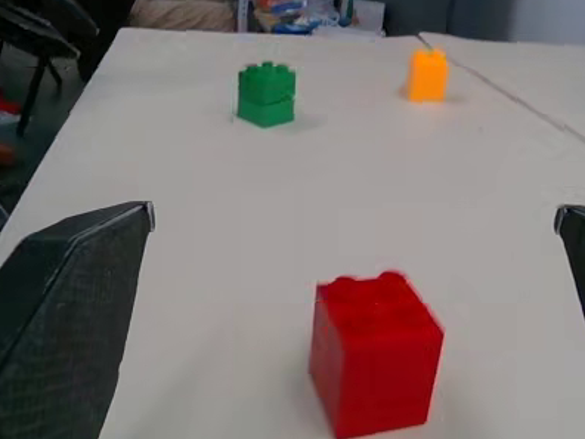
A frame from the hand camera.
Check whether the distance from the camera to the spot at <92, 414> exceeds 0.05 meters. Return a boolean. True
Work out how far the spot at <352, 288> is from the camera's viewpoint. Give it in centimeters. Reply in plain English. Along the camera's viewing axis, the spot at <352, 288> is 18.8 centimeters out.
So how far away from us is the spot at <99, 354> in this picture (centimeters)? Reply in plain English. The z-distance from the camera to the spot at <99, 354> is 8.0 centimeters.
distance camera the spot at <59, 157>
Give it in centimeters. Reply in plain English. Along the camera's viewing axis, the spot at <59, 157> is 35.9 centimeters out.
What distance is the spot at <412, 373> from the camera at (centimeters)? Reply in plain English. From the lens, the spot at <412, 373> is about 17.6 centimeters away.
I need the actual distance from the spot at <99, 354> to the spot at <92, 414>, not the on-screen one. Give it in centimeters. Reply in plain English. The straight-line distance between the spot at <99, 354> and the spot at <92, 414> is 0.8 centimeters.
